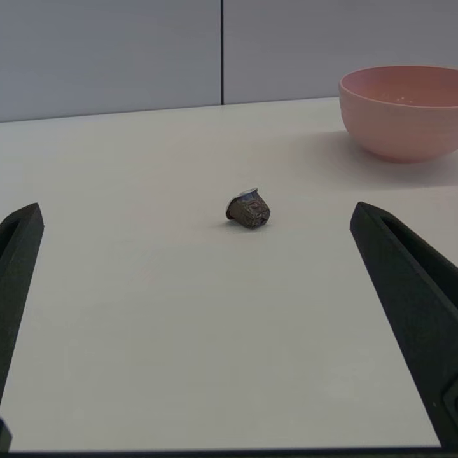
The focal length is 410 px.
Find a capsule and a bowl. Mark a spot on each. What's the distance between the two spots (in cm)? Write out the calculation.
Capsule: at (249, 209), depth ≈ 34.5 cm
Bowl: at (420, 111), depth ≈ 36.0 cm
Difference across the image ≈ 17.8 cm
Depth difference = 36.0 − 34.5 = 1.5 cm
Straight-line distance = √(difference across the image² + depth difference²) = √(17.8² + 1.5²) = 17.9 cm
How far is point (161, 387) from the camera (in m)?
0.233
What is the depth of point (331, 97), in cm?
62.0
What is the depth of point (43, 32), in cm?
55.8
